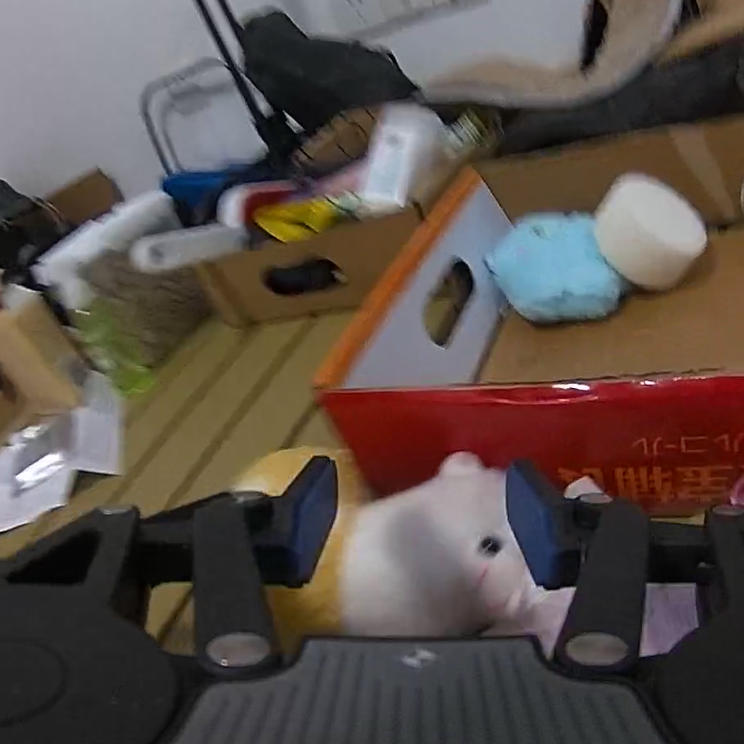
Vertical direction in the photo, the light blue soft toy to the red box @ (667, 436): down.
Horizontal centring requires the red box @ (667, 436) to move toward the left.
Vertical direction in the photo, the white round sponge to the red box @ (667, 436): down.
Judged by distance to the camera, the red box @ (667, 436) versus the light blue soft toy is closer.
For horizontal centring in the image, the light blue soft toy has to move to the left.
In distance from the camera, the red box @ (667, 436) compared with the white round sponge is closer.
